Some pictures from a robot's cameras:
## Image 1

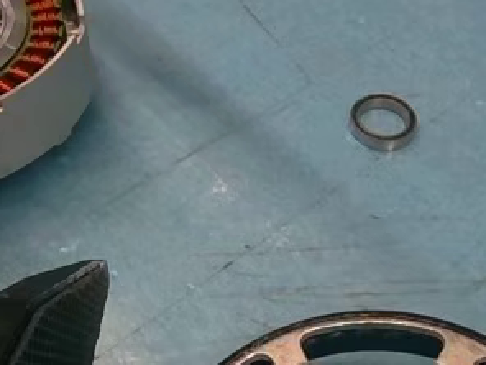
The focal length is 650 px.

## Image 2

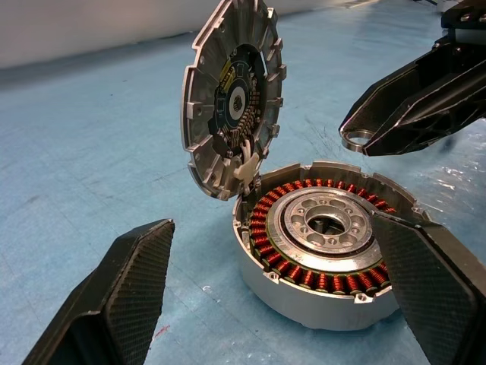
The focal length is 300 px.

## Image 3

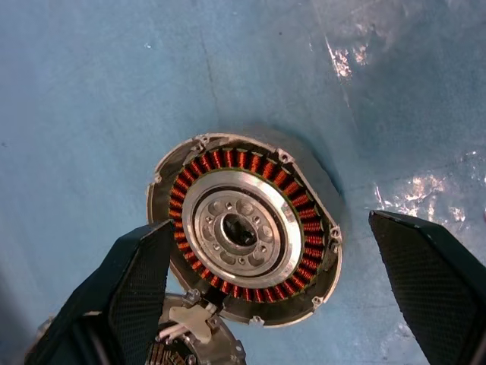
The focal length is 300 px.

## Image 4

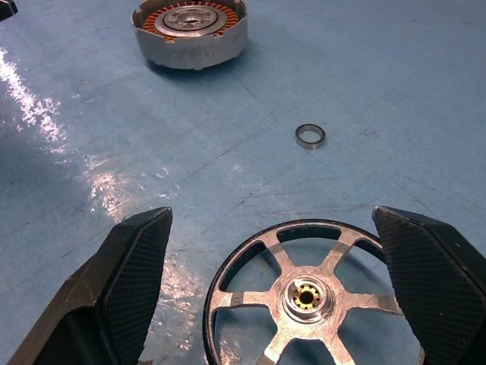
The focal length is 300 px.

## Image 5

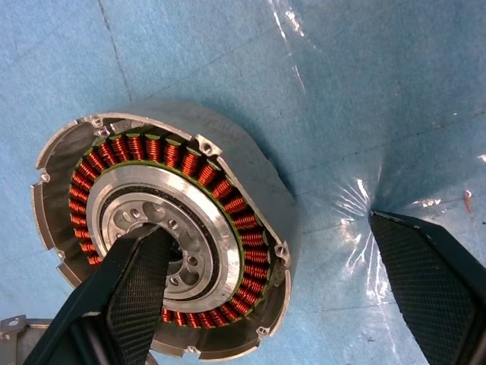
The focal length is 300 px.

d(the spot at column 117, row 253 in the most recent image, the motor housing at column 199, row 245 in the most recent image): 27 mm.
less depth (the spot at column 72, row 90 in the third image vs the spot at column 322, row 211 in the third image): The spot at column 322, row 211 in the third image.
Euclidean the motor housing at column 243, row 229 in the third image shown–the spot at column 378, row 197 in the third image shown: 65 mm.
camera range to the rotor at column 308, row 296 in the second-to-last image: 119 mm.
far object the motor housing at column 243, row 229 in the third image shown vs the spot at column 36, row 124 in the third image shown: The spot at column 36, row 124 in the third image shown.
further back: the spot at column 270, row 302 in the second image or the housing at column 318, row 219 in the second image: The housing at column 318, row 219 in the second image.
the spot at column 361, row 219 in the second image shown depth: 145 mm.
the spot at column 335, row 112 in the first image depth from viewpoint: 208 mm.
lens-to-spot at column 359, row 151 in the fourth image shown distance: 199 mm.
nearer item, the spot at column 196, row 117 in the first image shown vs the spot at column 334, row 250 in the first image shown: The spot at column 334, row 250 in the first image shown.
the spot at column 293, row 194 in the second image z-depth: 162 mm.
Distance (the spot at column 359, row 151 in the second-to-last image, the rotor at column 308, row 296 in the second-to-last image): 116 mm.
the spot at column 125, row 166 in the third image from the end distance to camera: 202 mm.
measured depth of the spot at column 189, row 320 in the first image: 160 mm.
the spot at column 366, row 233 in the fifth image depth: 107 mm.
